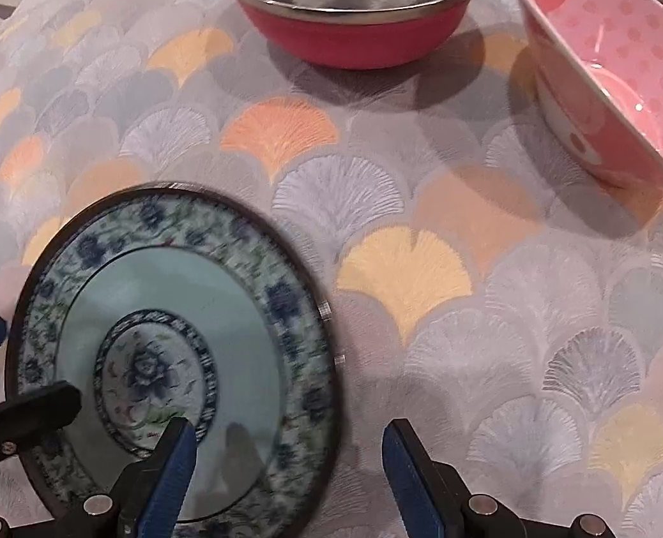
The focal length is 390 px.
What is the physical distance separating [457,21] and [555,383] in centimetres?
16.0

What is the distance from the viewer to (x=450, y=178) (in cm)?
17.0

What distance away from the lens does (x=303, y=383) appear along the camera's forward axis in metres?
0.15

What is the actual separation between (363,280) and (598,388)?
120 mm

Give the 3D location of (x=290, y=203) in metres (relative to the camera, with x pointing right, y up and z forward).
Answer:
(-0.018, 0.029, 0.175)

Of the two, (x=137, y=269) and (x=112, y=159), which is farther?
(x=112, y=159)

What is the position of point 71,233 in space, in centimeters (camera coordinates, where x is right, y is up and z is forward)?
(-12.1, 2.1, 15.7)

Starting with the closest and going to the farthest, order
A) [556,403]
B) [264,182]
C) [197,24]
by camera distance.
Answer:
[556,403], [264,182], [197,24]

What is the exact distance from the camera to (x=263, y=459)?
14.4 cm

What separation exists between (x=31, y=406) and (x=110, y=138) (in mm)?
162

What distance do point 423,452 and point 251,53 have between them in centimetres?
21.2

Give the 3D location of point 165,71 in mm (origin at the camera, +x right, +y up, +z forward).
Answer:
(-95, 124, 204)

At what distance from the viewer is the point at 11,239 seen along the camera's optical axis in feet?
0.64

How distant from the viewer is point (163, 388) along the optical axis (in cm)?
14.9

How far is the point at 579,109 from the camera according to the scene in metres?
0.12

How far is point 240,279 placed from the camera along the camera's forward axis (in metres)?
0.15

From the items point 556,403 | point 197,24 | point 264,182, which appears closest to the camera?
point 556,403

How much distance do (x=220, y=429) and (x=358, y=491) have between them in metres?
0.06

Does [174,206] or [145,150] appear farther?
[145,150]

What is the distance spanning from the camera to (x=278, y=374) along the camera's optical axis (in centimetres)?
14.8

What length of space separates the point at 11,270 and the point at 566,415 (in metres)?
0.32

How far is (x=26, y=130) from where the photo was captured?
8.44 inches
